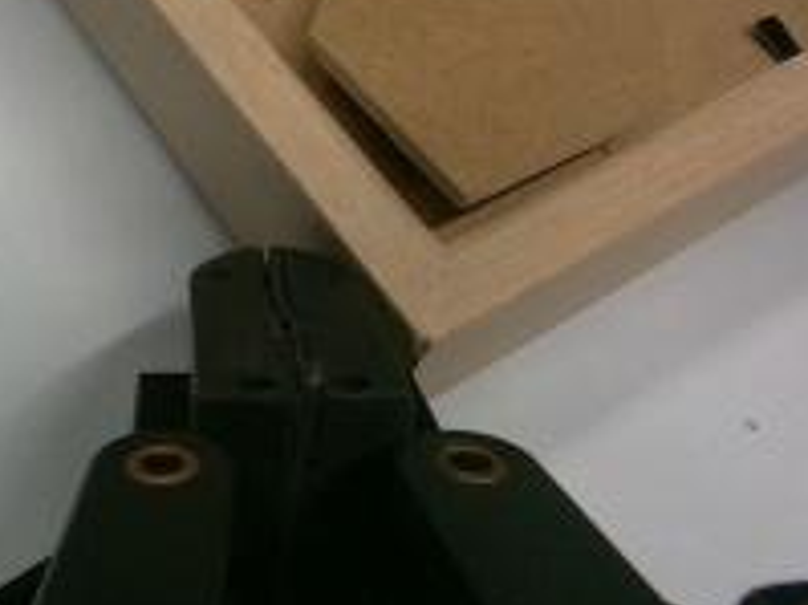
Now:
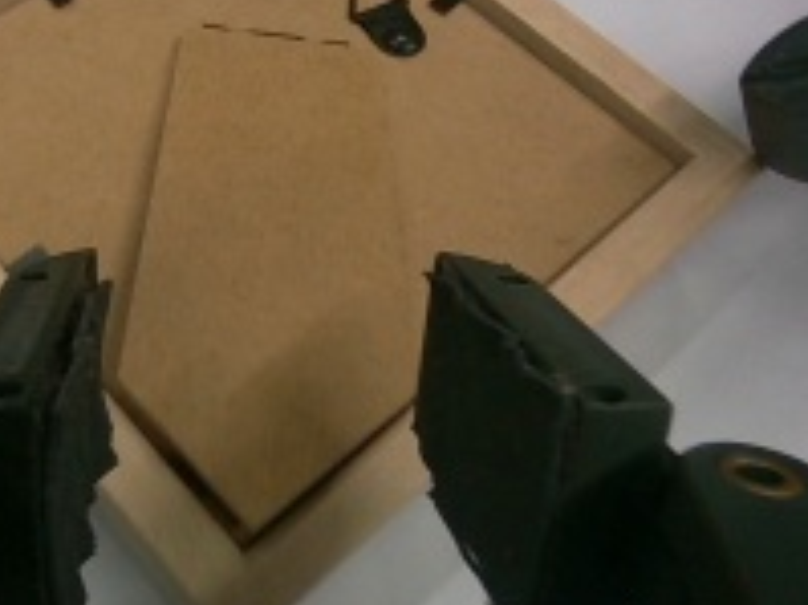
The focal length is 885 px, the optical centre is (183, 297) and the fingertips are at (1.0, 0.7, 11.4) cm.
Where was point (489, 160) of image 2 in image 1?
out of view
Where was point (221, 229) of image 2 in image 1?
out of view
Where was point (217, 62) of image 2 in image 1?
out of view
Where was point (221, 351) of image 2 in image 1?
[434, 27]
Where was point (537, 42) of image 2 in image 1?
out of view
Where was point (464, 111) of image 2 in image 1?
out of view
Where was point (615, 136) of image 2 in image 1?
out of view
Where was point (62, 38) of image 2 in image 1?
out of view
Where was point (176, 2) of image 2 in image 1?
out of view
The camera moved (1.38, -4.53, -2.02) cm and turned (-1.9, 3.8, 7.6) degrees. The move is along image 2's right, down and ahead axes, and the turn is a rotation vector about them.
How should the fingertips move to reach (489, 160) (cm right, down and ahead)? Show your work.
Match in image 1: out of view, so can't triangulate
Depth: about 15.0 cm
Right of the camera = (x - centre x) * depth / focal length = (489 - 183) * 15.0 / 885 = 5.2 cm
Down from the camera = (y - centre y) * depth / focal length = (160 - 297) * 15.0 / 885 = -2.3 cm
Offset = (right, down, depth) - fingertips = (5.2, -2.3, 15.0) - (1.0, 0.7, 11.4) = (4.2, -3.0, 3.6) cm
Would the fingertips close on that exact spot? no
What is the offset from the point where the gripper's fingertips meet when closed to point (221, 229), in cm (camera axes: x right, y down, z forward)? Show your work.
Match in image 1: out of view, so can't triangulate
Depth: about 13.7 cm
Right of the camera = (x - centre x) * depth / focal length = (221 - 183) * 13.7 / 885 = 0.6 cm
Down from the camera = (y - centre y) * depth / focal length = (229 - 297) * 13.7 / 885 = -1.1 cm
Offset = (right, down, depth) - fingertips = (0.6, -1.1, 13.7) - (1.0, 0.7, 11.4) = (-0.4, -1.8, 2.3) cm
Would the fingertips close on that exact spot? no
